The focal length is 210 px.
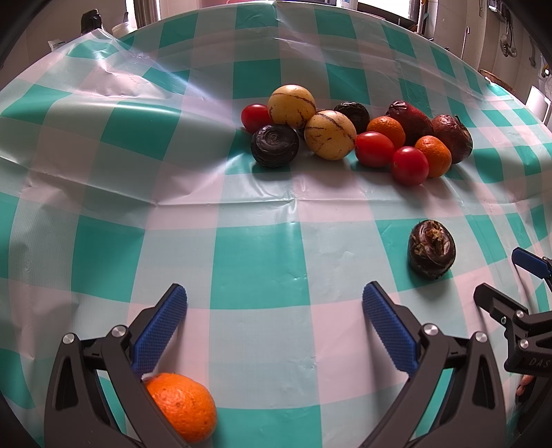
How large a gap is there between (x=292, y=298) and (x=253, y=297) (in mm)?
21

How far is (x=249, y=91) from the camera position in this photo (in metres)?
0.204

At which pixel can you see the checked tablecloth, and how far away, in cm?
(255, 265), 12.5 cm

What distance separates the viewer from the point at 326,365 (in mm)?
90

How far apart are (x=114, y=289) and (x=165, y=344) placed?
0.220ft

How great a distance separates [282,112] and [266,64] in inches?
4.02

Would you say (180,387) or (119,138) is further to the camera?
(119,138)

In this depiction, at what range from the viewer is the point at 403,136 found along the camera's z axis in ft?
0.566

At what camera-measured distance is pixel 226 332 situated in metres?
0.101

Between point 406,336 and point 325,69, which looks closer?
point 406,336

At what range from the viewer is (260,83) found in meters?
0.203

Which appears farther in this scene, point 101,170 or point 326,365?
point 101,170

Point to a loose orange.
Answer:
(182, 406)

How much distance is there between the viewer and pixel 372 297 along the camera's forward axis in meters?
0.098

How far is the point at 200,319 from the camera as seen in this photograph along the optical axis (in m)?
0.104

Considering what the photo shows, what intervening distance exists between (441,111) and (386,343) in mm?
341

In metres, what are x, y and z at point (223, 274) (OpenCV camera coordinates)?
(-0.031, 0.029, 0.121)

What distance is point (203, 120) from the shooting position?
0.162 meters

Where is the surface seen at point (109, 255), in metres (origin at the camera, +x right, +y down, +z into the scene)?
(-0.119, 0.021, 0.117)
